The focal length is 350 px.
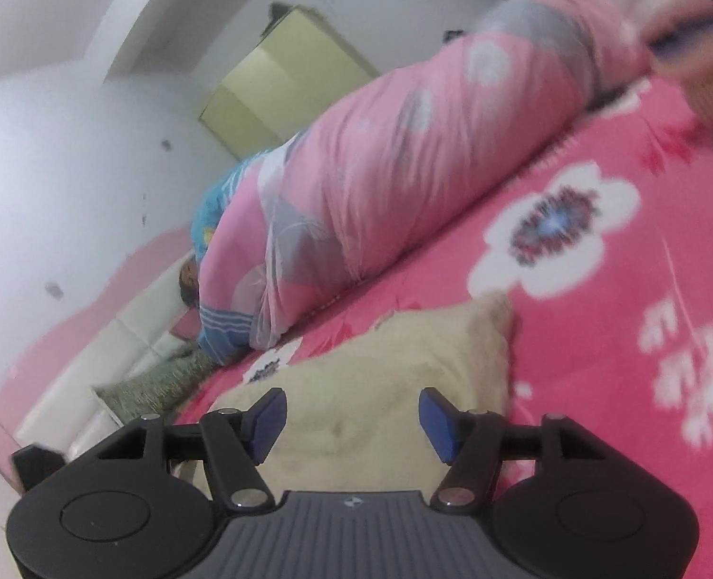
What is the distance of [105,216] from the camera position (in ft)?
4.351

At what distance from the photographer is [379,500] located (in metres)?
0.056

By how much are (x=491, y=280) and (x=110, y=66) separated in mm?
2578

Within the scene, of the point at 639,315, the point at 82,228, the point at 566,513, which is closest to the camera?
the point at 566,513

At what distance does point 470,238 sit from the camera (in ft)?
1.565

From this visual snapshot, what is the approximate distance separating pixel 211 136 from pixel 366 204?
6.708 feet

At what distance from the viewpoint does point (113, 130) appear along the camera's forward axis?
153.6 centimetres

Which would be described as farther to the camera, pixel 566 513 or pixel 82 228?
pixel 82 228

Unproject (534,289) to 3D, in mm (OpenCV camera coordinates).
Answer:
(164, -2, 299)

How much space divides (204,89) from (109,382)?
230.0cm

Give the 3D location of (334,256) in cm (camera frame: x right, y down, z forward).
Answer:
(-3.8, -5.8, 61.2)

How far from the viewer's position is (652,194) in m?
0.252

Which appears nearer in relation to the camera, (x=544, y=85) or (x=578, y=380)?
(x=578, y=380)

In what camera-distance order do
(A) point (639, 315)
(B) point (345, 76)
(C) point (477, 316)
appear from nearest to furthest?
1. (A) point (639, 315)
2. (C) point (477, 316)
3. (B) point (345, 76)

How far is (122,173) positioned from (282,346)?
1.501 meters

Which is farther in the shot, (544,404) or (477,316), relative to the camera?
(477,316)

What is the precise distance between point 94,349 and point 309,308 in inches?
35.83

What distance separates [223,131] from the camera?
6.818 ft

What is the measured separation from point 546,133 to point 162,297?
139.1cm

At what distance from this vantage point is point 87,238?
3.995 ft

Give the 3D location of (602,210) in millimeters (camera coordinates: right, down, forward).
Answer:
(255, -87, 299)

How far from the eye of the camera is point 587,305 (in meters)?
0.233

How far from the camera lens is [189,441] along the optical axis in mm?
79
